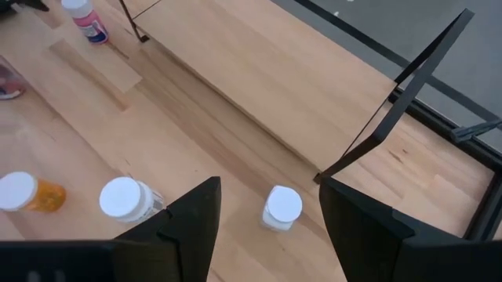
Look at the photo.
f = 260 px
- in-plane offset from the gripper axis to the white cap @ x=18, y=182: left: 11.3 in, down: 3.8 in
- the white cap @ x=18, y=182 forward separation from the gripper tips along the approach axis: 6.7 in
